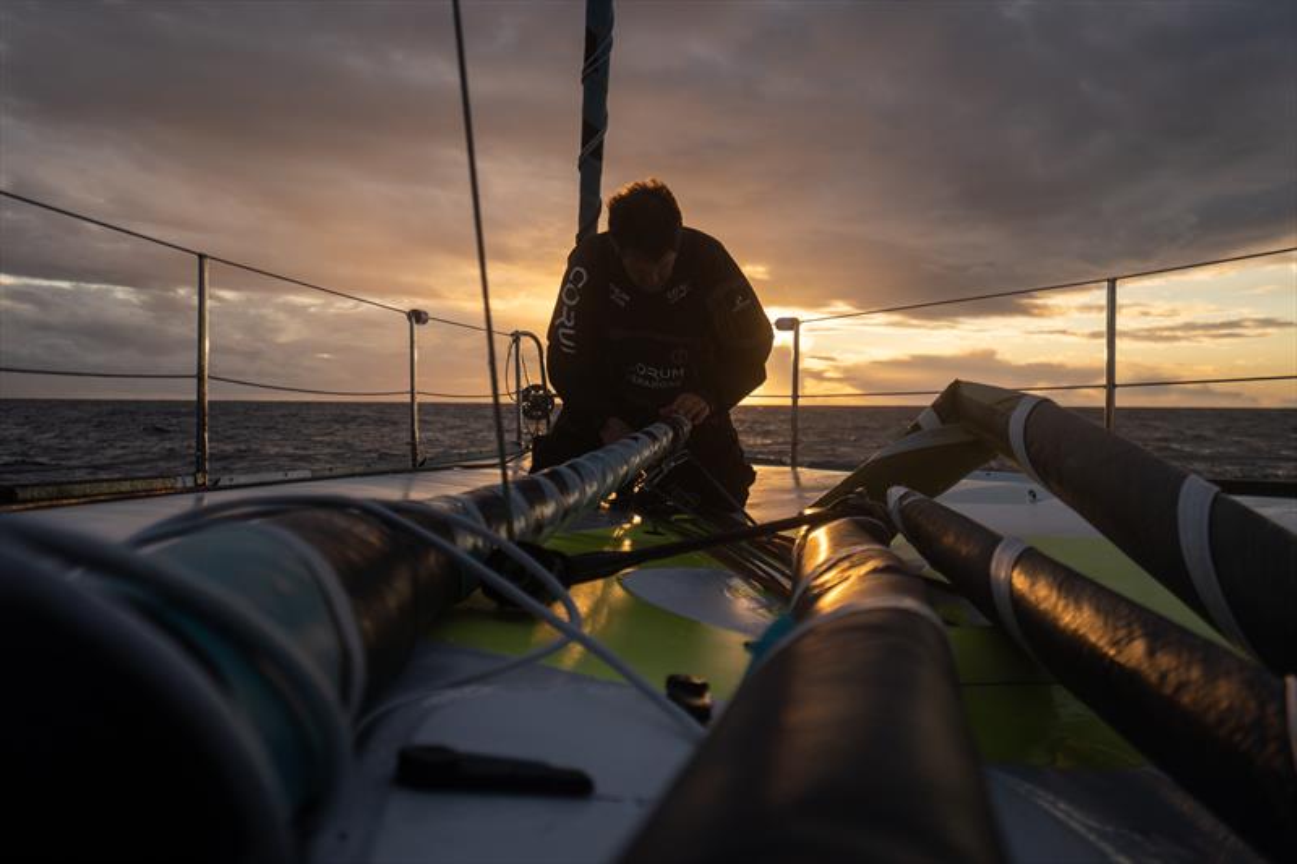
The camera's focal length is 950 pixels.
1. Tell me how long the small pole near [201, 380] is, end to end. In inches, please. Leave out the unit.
22.0
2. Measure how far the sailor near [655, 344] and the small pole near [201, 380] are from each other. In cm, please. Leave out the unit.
110.7
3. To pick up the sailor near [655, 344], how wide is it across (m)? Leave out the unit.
0.558
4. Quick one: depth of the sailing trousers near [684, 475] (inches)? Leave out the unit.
94.3
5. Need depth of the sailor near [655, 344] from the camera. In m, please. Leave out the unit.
2.396
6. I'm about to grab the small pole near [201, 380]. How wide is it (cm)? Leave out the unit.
2.7
